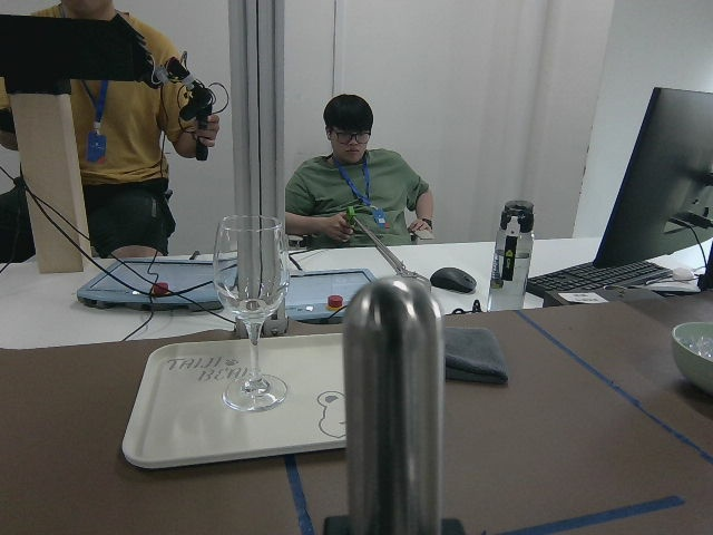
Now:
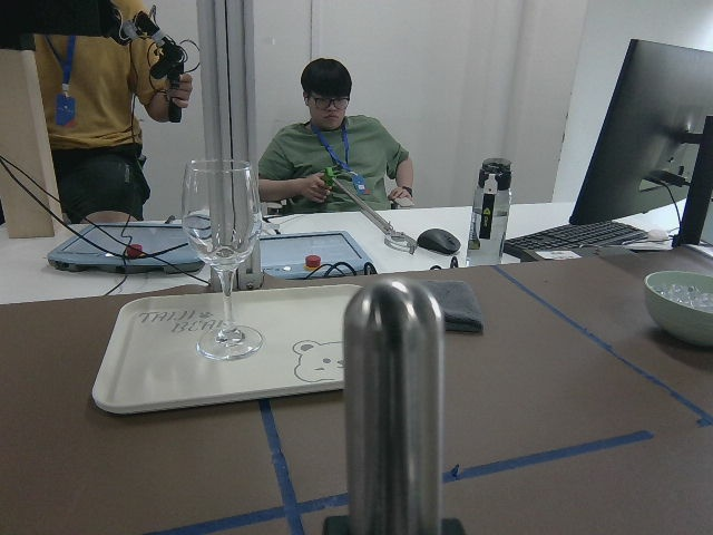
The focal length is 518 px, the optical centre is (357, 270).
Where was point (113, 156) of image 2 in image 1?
[140, 191]
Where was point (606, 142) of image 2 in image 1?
[630, 187]
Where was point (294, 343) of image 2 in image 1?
[319, 394]
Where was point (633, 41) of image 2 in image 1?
[656, 90]
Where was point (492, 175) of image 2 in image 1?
[515, 218]
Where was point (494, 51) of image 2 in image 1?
[513, 86]
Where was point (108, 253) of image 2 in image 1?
[135, 291]
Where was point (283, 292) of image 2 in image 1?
[307, 339]
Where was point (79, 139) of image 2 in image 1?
[109, 175]
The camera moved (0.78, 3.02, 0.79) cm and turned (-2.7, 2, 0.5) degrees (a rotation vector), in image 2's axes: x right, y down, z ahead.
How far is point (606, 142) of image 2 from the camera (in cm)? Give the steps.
Same point in image 1: (630, 187)
Lens distortion: small
With the camera's turn undone = (630, 187) rotated by (2.7, -2, -0.5) degrees = (609, 161)
Parallax in y = 161 - 142 = 19 px
Pixels from centre = 161 - 270 = -109 px
Depth = (focal length * move down - pixels from centre * move ahead) / parallax = (518 * 3.02 - (-109) * 0.79) / 19 = (1564.36 - (-86.11)) / 19 = 1650.47 / 19 = 86.9 cm
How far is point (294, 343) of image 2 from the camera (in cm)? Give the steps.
Same point in image 1: (319, 394)
Lens distortion: small
With the camera's turn undone = (319, 394) rotated by (2.7, -2, -0.5) degrees = (302, 369)
Parallax in y = 369 - 343 = 26 px
Pixels from centre = 369 - 270 = 99 px
Depth = (focal length * move down - pixels from centre * move ahead) / parallax = (518 * 3.02 - 99 * 0.79) / 26 = (1564.36 - 78.21) / 26 = 1486.15 / 26 = 57.2 cm
